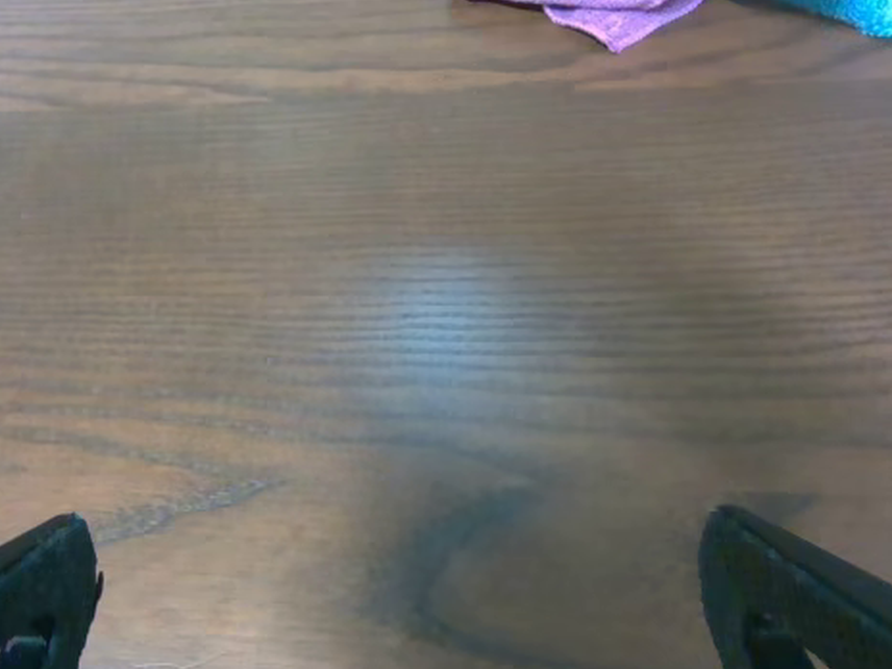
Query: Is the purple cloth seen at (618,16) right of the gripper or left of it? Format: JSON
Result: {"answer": "right"}
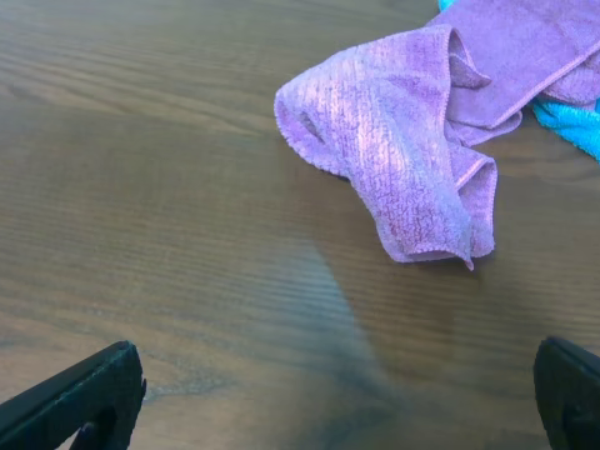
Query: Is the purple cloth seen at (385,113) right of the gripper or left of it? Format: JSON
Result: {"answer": "right"}
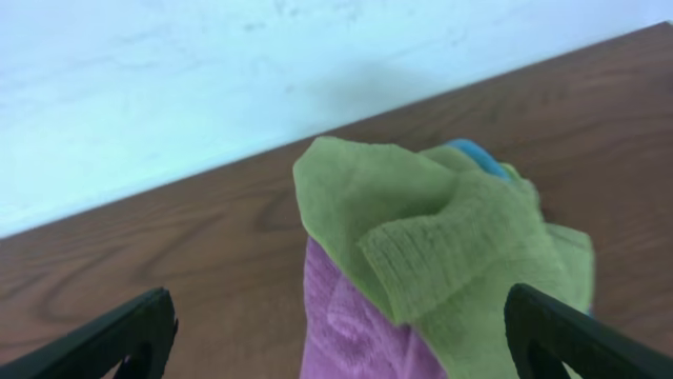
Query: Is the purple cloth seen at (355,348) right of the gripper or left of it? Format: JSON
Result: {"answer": "right"}
